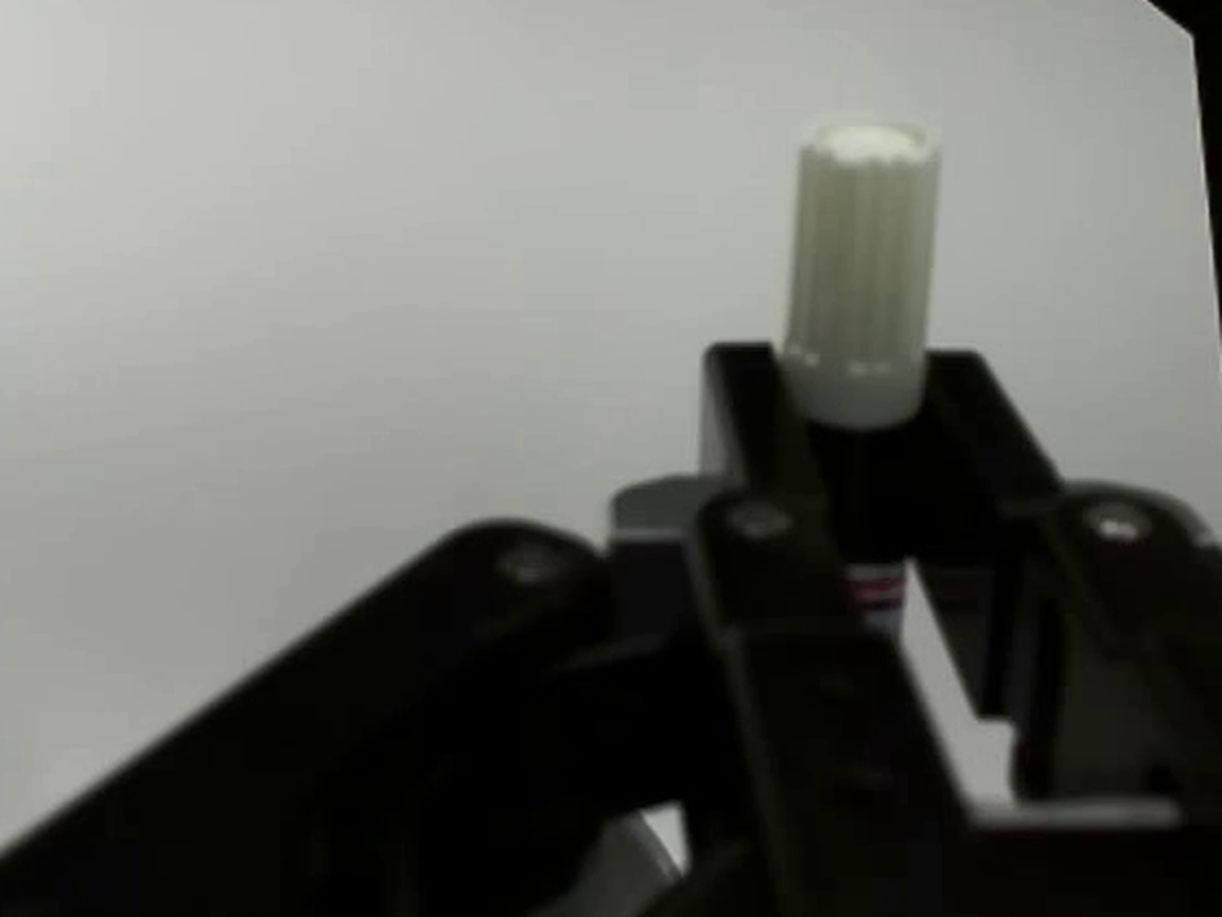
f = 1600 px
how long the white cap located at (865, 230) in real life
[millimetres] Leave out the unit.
32
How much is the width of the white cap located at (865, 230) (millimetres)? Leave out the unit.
14
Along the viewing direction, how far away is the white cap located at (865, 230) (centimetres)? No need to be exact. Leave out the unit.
16
